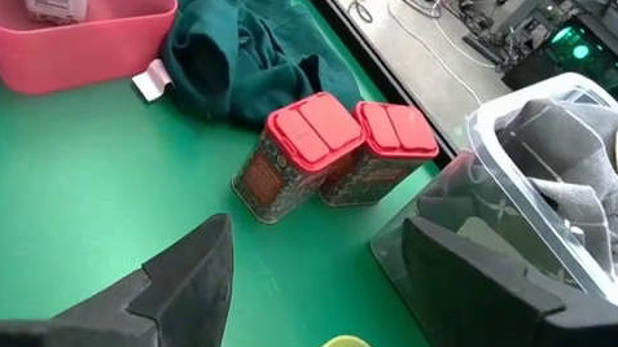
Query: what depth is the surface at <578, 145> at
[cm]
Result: 22.9 centimeters
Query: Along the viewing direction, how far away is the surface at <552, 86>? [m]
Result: 0.299 meters
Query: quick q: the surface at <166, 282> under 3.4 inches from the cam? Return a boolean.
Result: true
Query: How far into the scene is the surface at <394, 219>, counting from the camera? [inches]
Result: 12.8 inches
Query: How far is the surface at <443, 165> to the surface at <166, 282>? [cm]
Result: 41.4 centimeters
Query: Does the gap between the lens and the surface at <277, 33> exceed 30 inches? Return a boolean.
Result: false
